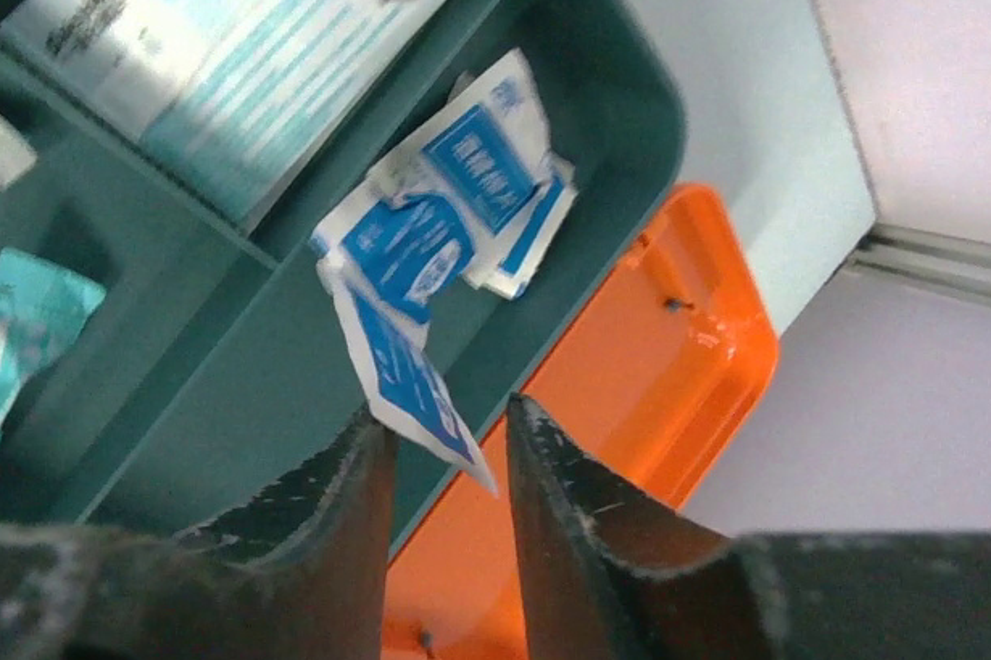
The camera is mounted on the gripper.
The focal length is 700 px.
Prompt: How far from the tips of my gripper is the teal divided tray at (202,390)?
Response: 6.9 cm

